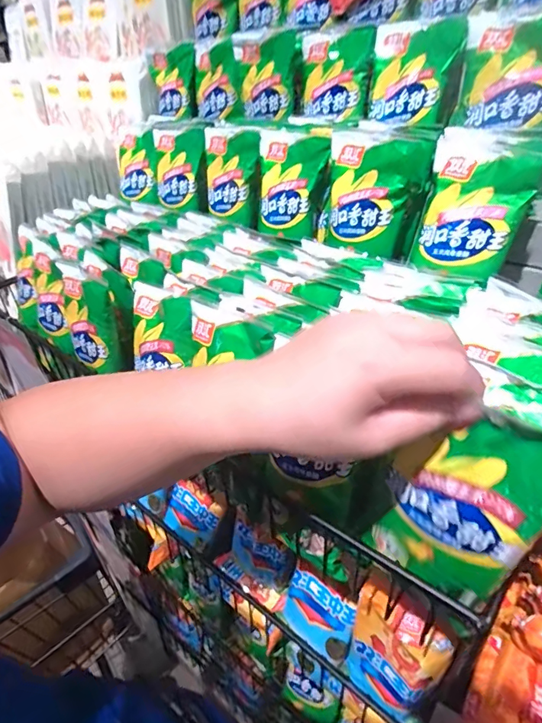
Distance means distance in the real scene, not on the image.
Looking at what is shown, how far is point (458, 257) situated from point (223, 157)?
14.12 inches

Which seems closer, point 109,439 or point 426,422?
point 426,422

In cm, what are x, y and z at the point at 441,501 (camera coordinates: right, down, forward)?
(10.3, 8.5, 26.6)

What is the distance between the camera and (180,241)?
1.901ft

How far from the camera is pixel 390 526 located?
1.047ft

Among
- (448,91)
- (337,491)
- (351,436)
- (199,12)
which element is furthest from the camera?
(199,12)

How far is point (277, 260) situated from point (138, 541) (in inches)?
35.53

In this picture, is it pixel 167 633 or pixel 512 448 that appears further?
pixel 167 633

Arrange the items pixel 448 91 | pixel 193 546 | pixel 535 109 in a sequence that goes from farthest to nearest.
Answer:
1. pixel 193 546
2. pixel 448 91
3. pixel 535 109

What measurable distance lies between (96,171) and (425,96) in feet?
1.837

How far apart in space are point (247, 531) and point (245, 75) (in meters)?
0.659

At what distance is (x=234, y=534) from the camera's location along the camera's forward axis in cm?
64.1

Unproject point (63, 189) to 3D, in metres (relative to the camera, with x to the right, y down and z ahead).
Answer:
(-0.358, -0.297, 0.759)

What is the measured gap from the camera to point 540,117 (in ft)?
1.503

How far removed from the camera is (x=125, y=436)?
10.76 inches

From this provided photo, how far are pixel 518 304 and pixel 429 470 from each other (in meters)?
0.207

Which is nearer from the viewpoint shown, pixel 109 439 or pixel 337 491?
pixel 109 439

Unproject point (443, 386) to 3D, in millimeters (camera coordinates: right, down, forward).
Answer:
(83, 12, 212)

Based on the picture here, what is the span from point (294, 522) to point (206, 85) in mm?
675

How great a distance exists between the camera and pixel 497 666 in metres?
0.297

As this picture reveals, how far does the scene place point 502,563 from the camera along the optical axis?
0.818 ft

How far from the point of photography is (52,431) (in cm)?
28.5

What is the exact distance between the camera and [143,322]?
49.0 cm
